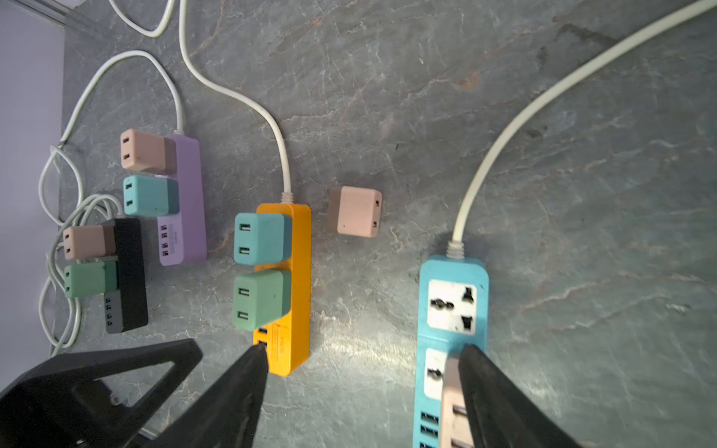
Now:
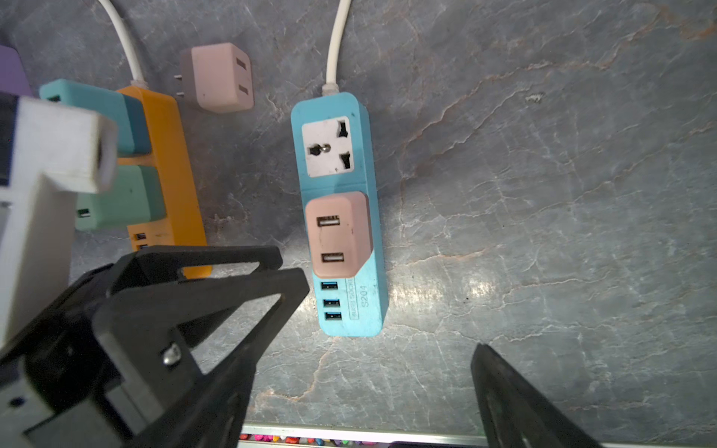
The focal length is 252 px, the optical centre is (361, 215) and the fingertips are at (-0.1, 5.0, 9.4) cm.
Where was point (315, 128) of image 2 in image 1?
[442, 286]
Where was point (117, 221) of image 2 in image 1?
[264, 321]
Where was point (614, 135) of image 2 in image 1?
out of view
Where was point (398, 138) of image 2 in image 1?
[515, 301]
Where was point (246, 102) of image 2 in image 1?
[374, 233]
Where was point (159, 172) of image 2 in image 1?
[292, 275]
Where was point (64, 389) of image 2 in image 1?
out of view
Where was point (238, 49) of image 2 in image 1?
[378, 192]
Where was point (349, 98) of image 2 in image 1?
[480, 270]
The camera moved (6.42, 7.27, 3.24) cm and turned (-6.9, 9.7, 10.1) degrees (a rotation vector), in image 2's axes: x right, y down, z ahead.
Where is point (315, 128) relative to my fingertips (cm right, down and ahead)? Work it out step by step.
Match in image 1: (442, 286)
Lens distortion: small, but non-square pixels can throw off triangulation
Estimated depth: about 16.9 cm
Right of the camera: about -3.1 cm
Down from the camera: about -5.4 cm
From the fingertips = (right, down, depth) - fingertips = (-3.1, -5.4, 16.9) - (-0.1, 5.0, 9.4) = (-3.0, -10.4, 7.5) cm
Would the fingertips close on that exact spot? no
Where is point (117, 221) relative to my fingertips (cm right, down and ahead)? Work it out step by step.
Match in image 1: (264, 321)
Lens distortion: small
Without the rotation = (264, 321) rotated by (6.9, -9.7, -10.1) degrees = (236, 313)
Shift in x = 236 - 117 = 119 px
Pixels from centre = 236 - 361 = -125 px
Depth = (focal length * move right - pixels from centre * move ahead) / shift = (252 * 6.42 - (-125) * 3.24) / 119 = (1617.84 - (-405)) / 119 = 2022.84 / 119 = 17.0 cm
Right of the camera = (x - centre x) * depth / focal length = (117 - 361) * 17.0 / 252 = -16.5 cm
Down from the camera = (y - centre y) * depth / focal length = (221 - 215) * 17.0 / 252 = 0.4 cm
From the fingertips = (right, down, depth) - fingertips = (-16.5, 0.4, 17.0) - (-0.1, 5.0, 9.4) = (-16.4, -4.6, 7.6) cm
Would the fingertips close on that exact spot? no
